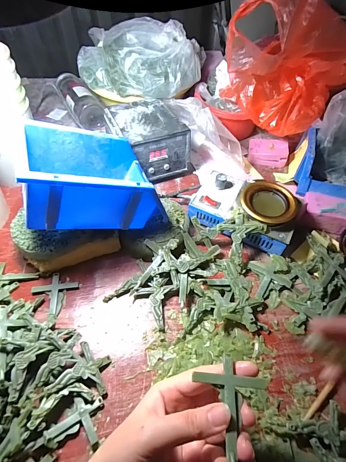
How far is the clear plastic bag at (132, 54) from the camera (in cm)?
50.4
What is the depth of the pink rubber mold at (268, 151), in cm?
53.2
